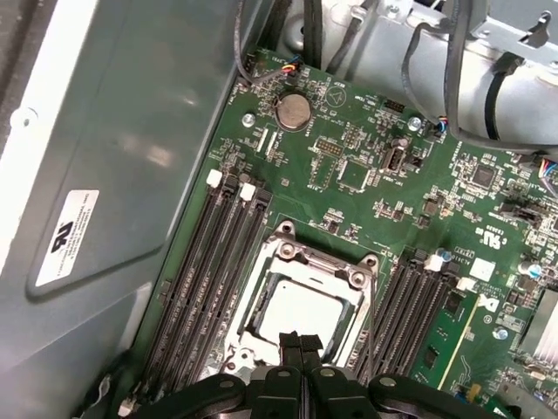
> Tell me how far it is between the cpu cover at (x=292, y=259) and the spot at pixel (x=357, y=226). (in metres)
Roughly 0.045 metres
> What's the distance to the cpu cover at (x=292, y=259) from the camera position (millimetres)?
Roughly 208 millimetres
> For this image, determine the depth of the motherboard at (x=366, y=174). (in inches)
Roughly 8.3 inches
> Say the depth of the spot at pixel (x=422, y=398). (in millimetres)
Roughly 96 millimetres
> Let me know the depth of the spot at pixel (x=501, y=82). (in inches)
Roughly 8.2 inches
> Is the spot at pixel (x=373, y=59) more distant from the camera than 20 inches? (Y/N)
N
